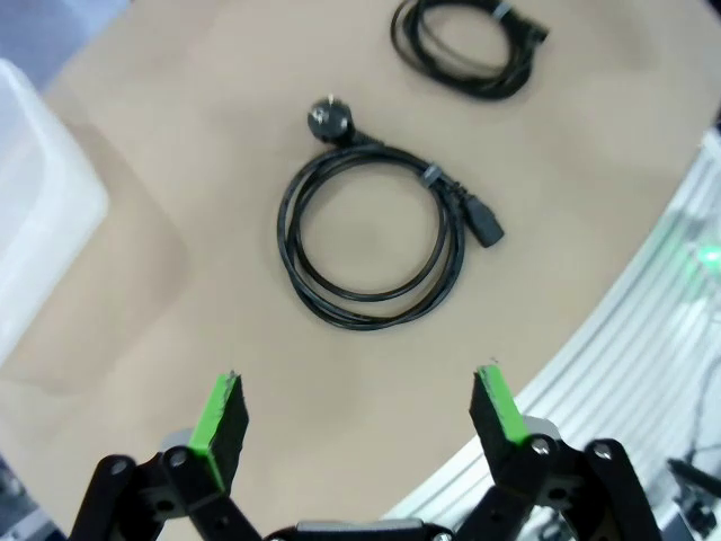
- distance camera to the spot at pixel (687, 307): 0.50 meters.
- the spot at pixel (281, 197) depth estimate: 0.34 meters.
- the spot at pixel (507, 503)/the spot at pixel (319, 355) closer to camera: The spot at pixel (507, 503).
- the spot at pixel (284, 200) depth from viewpoint: 0.33 meters.
- distance from camera to the spot at pixel (429, 290): 0.35 meters.
